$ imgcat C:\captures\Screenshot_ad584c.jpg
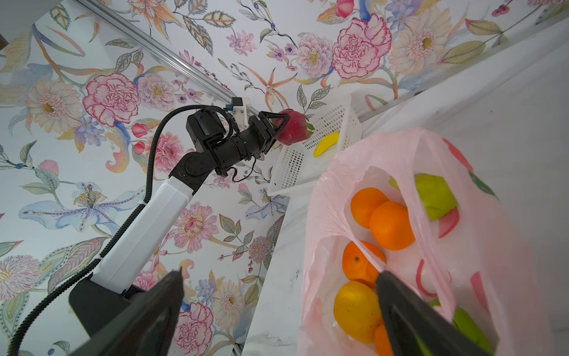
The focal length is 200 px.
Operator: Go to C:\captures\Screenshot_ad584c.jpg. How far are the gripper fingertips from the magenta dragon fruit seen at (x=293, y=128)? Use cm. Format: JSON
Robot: {"value_cm": 44.2}
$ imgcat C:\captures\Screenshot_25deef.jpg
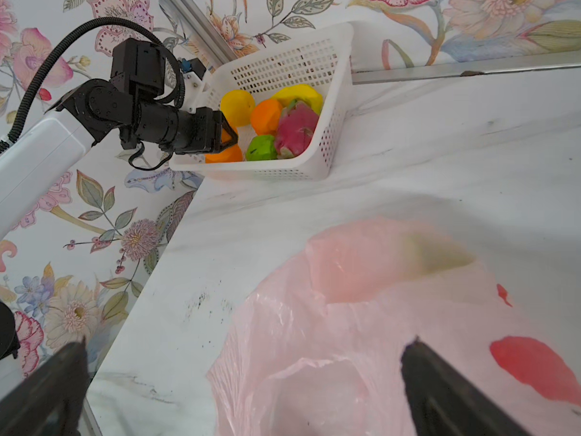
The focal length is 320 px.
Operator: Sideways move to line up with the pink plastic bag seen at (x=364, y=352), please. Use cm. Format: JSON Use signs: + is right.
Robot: {"right_cm": 7.8}
